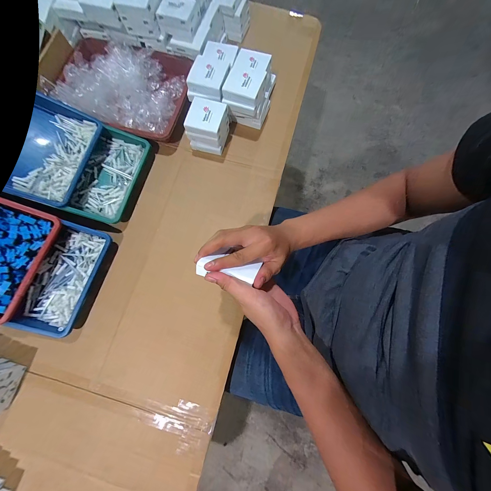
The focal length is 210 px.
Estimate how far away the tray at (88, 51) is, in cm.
57.3
